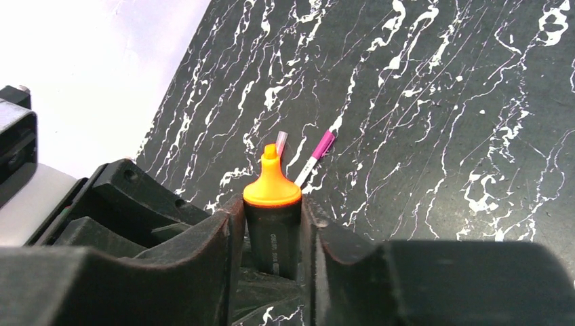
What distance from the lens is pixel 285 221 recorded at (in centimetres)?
14.0

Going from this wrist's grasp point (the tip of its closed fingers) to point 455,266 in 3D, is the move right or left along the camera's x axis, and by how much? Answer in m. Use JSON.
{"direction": "right", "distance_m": 0.027}

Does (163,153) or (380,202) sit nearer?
(380,202)

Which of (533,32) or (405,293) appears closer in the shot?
(405,293)

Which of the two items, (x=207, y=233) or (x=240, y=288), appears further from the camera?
(x=240, y=288)

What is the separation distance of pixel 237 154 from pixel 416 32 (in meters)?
0.31

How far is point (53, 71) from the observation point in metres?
0.48

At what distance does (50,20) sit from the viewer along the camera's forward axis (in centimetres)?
45.8

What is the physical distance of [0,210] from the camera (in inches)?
4.71

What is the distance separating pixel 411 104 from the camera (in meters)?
0.36

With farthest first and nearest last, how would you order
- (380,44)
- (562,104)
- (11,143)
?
1. (380,44)
2. (562,104)
3. (11,143)

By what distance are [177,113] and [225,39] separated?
167 millimetres

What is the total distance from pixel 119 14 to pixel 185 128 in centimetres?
23.3

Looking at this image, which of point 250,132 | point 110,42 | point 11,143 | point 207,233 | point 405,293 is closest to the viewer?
point 405,293

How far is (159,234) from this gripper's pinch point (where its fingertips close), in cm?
7.0

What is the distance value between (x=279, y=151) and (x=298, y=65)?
141 millimetres

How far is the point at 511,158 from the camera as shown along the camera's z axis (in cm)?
29.9

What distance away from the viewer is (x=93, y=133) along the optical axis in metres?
0.57

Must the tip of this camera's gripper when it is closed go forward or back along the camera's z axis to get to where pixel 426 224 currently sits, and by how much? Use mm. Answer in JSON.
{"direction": "forward", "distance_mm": 172}

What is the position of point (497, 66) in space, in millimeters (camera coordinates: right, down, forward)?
(234, -111, 325)

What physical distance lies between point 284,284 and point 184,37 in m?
0.60

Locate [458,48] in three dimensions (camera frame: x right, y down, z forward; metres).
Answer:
(0.205, -0.141, 0.350)

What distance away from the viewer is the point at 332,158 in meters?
0.39

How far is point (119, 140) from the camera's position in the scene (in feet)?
1.99

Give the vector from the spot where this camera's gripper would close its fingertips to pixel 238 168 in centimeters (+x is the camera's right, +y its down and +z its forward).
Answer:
(-7.1, -1.4, 31.6)

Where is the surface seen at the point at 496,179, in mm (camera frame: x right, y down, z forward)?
(216, 14, 301)

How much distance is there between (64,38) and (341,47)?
0.45 metres
